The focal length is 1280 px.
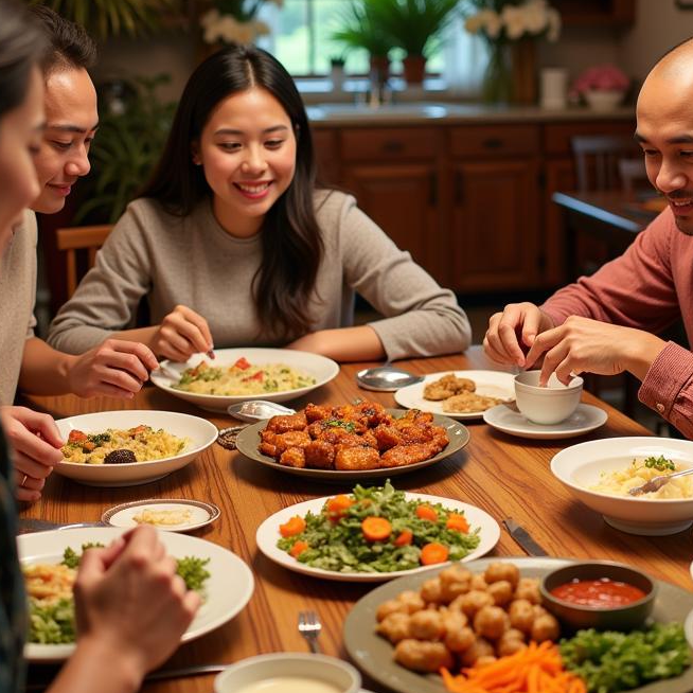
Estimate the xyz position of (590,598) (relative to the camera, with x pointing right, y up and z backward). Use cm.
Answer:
(24, -25, -128)

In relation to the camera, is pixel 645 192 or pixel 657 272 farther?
pixel 645 192

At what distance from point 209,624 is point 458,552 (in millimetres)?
333

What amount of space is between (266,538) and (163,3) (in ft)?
17.9

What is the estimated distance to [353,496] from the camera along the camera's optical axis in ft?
5.29

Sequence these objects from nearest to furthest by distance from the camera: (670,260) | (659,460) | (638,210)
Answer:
(659,460), (670,260), (638,210)

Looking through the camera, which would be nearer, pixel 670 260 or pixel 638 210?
pixel 670 260

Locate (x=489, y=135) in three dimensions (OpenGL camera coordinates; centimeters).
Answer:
(74, 109, -656)

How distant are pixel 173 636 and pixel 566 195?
3.76m

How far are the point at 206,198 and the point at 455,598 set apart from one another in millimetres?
1711

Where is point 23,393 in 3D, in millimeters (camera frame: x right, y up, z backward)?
(-605, -88, -2433)

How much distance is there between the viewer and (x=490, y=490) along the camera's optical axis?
1.79 meters

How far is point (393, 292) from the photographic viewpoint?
9.13ft

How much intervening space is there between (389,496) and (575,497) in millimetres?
277

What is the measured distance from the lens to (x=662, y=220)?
2.43 m

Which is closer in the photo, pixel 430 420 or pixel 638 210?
pixel 430 420

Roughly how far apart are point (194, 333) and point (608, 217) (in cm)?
221

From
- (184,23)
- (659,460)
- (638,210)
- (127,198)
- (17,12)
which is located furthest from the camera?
(184,23)

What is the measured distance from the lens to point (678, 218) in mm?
2118

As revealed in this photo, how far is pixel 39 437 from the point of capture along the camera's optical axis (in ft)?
5.67

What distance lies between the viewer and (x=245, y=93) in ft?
8.78

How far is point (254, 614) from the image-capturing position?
141 centimetres

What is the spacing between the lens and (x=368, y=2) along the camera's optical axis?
6.80 m
